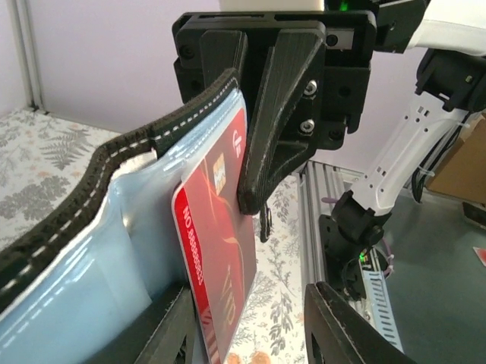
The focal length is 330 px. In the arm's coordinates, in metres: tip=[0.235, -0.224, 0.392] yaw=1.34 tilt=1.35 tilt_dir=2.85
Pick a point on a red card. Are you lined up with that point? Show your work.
Red card: at (216, 231)
Going straight down, the gripper lands at: (234, 343)
Gap right in the picture ≈ -0.013 m
Gap up in the picture ≈ 0.013 m
Picture right, in the arm's axes = (cos(yaw), sin(yaw)) = (cos(1.34), sin(1.34)) = (0.229, 0.973)
Picture up, in the arm's axes = (-sin(yaw), cos(yaw)) = (-0.973, 0.229)
Move = gap right · picture right + gap up · picture up = -0.013 · (0.229, 0.973) + 0.013 · (-0.973, 0.229) = (-0.016, -0.010) m
New position = tip + move = (0.235, -0.224) + (-0.016, -0.010) = (0.219, -0.234) m
Distance to move = √((-0.016)² + (-0.010)²) = 0.019 m
Lined up (within 0.02 m)? 0.019 < 0.02, so yes
